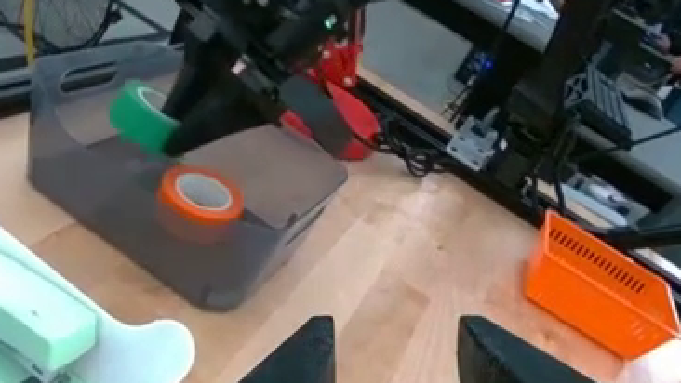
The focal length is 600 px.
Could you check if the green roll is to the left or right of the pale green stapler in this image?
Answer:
Right.
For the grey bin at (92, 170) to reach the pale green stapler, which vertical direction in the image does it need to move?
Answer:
Down.
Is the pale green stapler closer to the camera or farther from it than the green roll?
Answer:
Closer.
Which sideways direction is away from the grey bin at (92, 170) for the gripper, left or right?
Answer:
Right.
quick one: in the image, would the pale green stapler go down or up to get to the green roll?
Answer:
Up.
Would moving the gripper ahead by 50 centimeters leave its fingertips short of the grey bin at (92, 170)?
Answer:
No.
